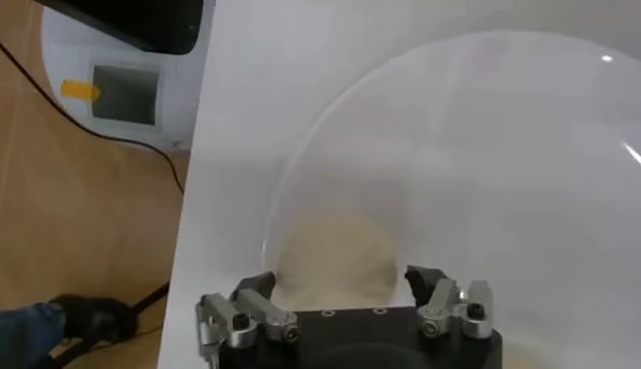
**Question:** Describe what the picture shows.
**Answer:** A black and silver gripper is over a white table with a large, shiny round object and a pale beige round item, while a brown floor and part of a person's leg and dark shoe are visible to the left.

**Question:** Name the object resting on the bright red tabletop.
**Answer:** The tabletop is white, not red; a round, plate-like object rests on it.

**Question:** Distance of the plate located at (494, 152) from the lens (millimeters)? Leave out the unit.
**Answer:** 244

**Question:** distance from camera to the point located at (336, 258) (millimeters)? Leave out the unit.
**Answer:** 242

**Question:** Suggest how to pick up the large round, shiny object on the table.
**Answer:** Grip its rim gently and keep it level.

